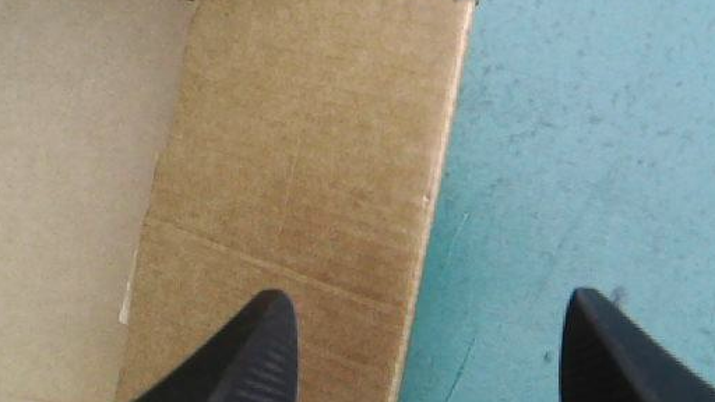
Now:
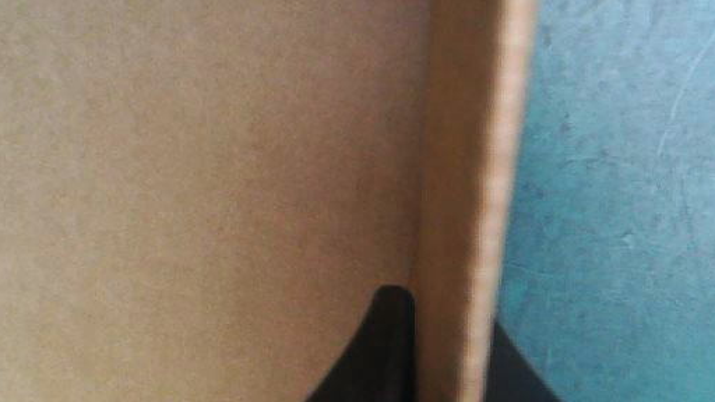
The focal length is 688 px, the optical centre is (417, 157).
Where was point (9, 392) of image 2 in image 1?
out of view
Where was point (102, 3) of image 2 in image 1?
out of view
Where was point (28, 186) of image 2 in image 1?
out of view
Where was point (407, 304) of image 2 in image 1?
on the gripper
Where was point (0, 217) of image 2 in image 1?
out of view
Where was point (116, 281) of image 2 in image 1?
out of view
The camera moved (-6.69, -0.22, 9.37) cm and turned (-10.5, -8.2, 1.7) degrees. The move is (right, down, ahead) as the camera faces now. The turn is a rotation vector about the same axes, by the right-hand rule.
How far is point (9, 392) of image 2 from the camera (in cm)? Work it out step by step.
Match in image 1: out of view, so can't triangulate
Estimated depth ≈ 21.5 cm
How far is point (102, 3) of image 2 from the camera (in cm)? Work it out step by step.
Match in image 1: out of view, so can't triangulate
Estimated depth ≈ 19.1 cm
